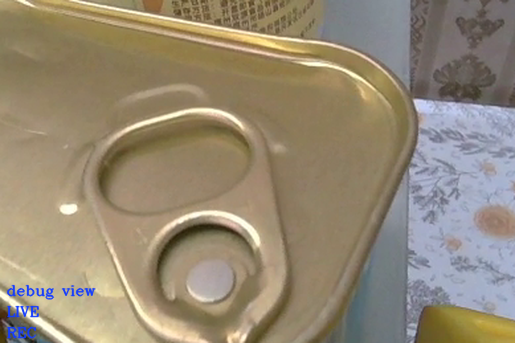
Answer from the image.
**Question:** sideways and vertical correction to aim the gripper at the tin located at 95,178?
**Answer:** 0.015m left, then 0.039m up

